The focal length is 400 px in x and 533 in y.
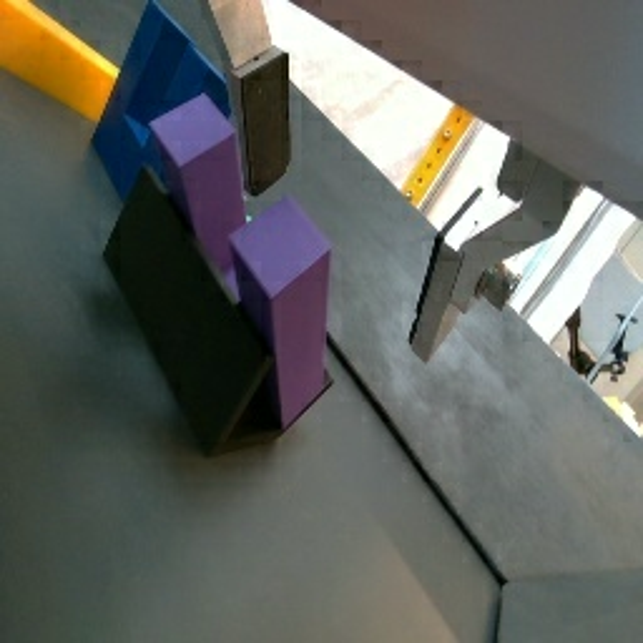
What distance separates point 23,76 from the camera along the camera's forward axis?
310 millimetres

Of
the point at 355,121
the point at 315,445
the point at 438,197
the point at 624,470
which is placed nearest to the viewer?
the point at 315,445

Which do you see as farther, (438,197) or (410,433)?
(438,197)

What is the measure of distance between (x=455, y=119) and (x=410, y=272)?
0.203m

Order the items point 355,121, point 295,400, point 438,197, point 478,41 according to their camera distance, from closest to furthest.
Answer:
point 478,41 < point 295,400 < point 438,197 < point 355,121

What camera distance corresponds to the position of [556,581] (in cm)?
30.9

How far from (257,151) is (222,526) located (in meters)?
0.115

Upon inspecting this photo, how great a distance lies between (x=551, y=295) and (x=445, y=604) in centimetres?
36.7

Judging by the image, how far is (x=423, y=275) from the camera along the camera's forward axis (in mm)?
463

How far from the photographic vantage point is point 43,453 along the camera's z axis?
5.12 inches

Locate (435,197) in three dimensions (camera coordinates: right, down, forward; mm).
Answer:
(183, -144, 591)

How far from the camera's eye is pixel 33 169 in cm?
23.8

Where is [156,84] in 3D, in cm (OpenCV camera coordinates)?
(-12.5, -14.4, 31.1)

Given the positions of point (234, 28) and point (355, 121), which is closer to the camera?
point (234, 28)

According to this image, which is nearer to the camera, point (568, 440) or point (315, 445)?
point (315, 445)

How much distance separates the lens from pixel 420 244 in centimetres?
48.4

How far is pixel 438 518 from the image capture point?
1.068 ft

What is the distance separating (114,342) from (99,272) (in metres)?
0.046

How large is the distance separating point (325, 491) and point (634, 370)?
10.796 feet

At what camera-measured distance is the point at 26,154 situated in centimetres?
24.2

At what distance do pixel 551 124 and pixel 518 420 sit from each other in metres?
0.376

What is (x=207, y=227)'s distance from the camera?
0.672 ft

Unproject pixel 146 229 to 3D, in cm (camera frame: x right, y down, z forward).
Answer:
(-9.1, -3.8, 21.2)
